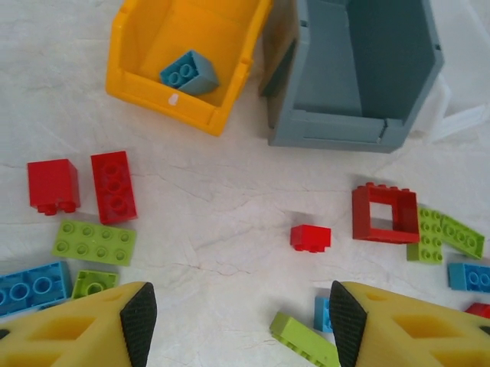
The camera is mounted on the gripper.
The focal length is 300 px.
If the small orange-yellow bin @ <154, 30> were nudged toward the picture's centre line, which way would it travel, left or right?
Right.
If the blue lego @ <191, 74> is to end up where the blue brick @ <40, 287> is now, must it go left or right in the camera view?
Left.
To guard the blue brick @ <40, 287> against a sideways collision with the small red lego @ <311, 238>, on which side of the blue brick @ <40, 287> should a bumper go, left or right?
Right.
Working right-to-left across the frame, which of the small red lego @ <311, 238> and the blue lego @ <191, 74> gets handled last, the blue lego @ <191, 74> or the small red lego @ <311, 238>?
The blue lego.
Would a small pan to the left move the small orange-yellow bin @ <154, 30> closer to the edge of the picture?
No.
